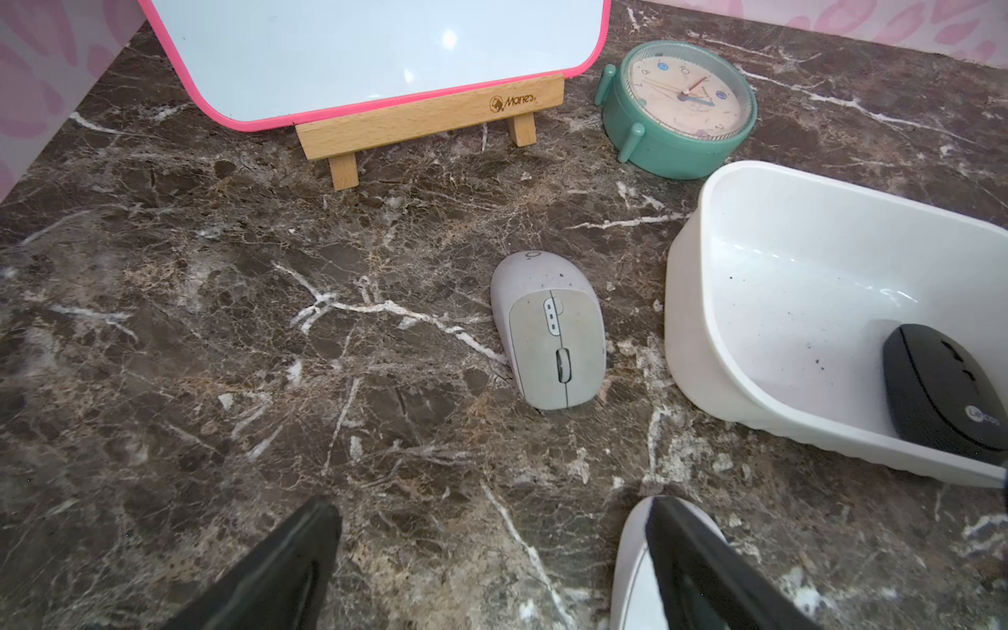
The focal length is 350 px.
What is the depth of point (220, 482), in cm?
19.3
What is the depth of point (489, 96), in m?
0.247
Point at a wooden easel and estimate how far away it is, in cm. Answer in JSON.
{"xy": [334, 138], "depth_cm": 22.6}
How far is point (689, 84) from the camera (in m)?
0.316
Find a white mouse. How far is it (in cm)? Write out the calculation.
Position in the image: (547, 313)
Opposite edges: (526, 251), (578, 404)
Apparent size = sqrt((578 - 526)^2 + (404 - 251)^2) = 162 px
Actual size: about 9.8 cm
Depth = focal length * actual size / apparent size = 350 * 9.8 / 162 = 21.2 cm
